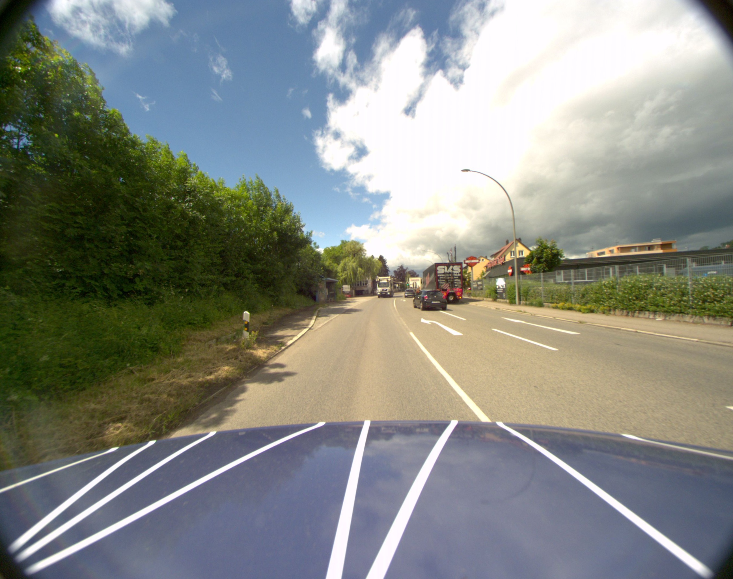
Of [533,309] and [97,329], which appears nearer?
[97,329]

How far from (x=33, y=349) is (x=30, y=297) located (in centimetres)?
236

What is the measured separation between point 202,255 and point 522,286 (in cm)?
1954

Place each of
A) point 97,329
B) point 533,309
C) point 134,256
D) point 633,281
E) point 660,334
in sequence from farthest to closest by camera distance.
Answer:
point 533,309 → point 633,281 → point 660,334 → point 134,256 → point 97,329

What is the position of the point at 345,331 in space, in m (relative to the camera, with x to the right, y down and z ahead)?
(-0.91, 1.58, 10.39)

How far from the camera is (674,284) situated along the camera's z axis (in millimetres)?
9058

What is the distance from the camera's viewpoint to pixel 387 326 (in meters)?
11.3

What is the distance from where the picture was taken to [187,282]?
30.5ft

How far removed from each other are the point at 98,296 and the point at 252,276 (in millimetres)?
10034

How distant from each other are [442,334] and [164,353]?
7781mm

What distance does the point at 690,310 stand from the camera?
8568 millimetres

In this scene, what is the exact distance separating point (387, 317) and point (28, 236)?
12.9 metres

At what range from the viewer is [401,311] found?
18565mm

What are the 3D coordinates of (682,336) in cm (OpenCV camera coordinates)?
(908, 128, 743)

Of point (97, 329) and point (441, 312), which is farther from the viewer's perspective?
point (441, 312)

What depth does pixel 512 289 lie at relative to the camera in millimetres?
19753

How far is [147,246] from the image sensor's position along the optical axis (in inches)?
284

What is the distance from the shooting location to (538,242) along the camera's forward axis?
20163 mm

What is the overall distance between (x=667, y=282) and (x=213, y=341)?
51.1ft

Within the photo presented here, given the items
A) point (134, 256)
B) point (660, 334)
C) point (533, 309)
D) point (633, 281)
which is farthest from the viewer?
point (533, 309)

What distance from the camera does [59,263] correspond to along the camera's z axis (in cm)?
563

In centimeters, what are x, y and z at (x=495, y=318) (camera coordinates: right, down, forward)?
(658, 132, 1325)

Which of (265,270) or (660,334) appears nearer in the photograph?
(660,334)
